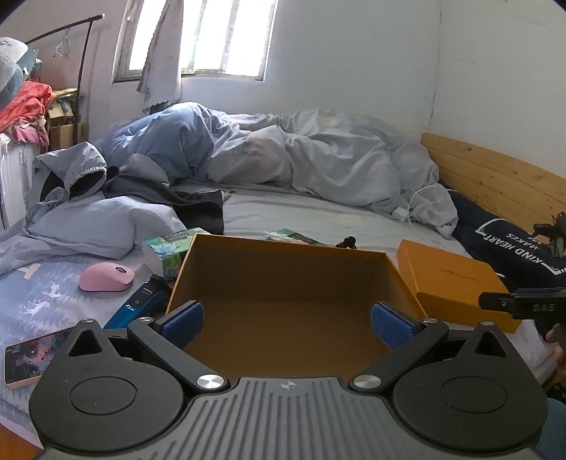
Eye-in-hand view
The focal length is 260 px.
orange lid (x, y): x=454, y=283
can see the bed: true
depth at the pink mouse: 0.32 metres
